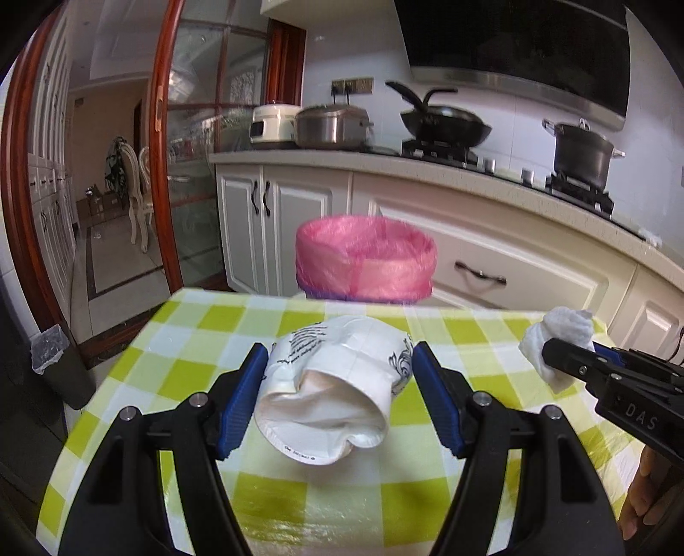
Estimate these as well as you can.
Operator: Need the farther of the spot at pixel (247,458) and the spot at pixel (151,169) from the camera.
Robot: the spot at pixel (151,169)
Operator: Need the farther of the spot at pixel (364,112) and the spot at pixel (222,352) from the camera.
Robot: the spot at pixel (364,112)
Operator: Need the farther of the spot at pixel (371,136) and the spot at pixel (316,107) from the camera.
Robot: the spot at pixel (371,136)
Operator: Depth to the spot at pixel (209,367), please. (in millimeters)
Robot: approximately 252 millimetres
